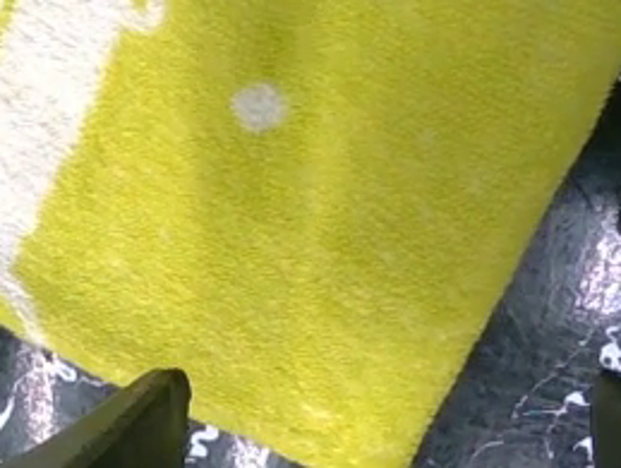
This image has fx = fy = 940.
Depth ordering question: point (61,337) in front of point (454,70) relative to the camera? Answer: nope
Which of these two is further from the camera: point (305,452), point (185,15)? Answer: point (305,452)
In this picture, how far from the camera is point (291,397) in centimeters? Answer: 19
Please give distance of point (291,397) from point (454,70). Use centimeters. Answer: 8
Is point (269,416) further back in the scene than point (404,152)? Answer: yep
